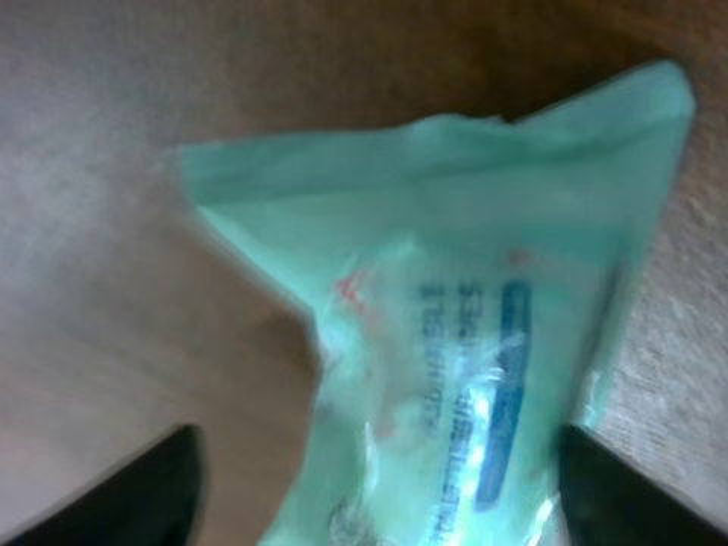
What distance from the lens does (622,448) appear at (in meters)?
0.124

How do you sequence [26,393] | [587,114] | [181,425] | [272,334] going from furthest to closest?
[26,393]
[181,425]
[272,334]
[587,114]

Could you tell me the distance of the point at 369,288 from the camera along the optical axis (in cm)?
10.1

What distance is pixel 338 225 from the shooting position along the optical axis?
105 millimetres

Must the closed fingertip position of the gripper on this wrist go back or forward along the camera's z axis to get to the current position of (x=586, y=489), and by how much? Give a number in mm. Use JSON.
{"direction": "back", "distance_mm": 20}

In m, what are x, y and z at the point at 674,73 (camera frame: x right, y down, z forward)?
(0.053, -0.034, 0.083)

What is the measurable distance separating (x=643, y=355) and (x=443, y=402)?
51 mm

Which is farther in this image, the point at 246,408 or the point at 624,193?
the point at 246,408

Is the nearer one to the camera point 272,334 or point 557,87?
point 557,87

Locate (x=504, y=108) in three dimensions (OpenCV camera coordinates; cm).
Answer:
(2.7, -3.2, 9.4)

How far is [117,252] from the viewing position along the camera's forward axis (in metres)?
0.143

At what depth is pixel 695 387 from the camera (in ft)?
0.360

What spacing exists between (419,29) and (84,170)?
9.6cm

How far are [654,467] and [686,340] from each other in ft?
0.132

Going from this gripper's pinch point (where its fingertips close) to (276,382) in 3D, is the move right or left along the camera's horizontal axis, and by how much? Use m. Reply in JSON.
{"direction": "left", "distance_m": 0.028}

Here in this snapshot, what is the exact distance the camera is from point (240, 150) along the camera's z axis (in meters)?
0.115

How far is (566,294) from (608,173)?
0.024m

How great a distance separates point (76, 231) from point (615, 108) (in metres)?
0.142

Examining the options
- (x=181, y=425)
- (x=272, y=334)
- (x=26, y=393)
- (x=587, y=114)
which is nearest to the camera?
(x=587, y=114)

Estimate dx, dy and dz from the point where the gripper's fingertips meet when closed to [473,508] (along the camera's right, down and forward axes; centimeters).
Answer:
(2.0, 1.2, 0.1)

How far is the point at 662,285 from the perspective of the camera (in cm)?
10.1

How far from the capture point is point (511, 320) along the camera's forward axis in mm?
92

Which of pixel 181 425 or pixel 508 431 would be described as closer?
pixel 508 431

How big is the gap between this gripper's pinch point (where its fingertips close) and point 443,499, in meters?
0.018

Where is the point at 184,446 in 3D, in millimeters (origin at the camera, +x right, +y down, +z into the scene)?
(-31, 30, 84)

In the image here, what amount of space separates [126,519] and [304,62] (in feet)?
0.283

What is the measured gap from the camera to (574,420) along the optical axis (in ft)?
0.378
